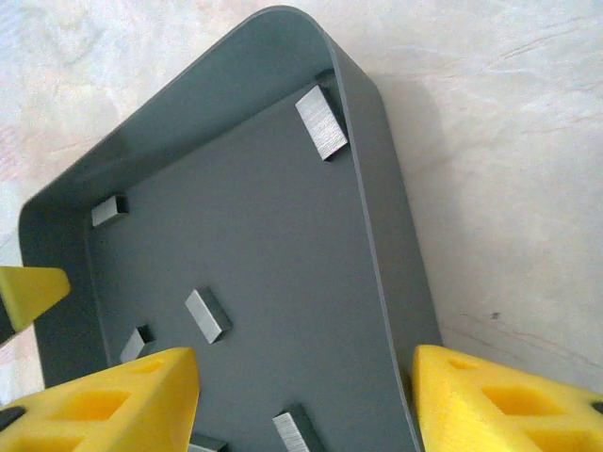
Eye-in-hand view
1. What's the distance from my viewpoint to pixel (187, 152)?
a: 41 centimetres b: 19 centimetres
b
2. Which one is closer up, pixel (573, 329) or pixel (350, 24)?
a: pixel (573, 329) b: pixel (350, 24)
a
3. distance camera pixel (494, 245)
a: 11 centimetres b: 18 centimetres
a
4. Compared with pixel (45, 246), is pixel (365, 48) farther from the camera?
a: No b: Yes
a
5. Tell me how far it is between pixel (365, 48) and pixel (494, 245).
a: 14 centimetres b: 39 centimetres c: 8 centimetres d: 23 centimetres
c
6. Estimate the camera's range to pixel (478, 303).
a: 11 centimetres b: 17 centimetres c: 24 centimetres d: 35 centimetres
a
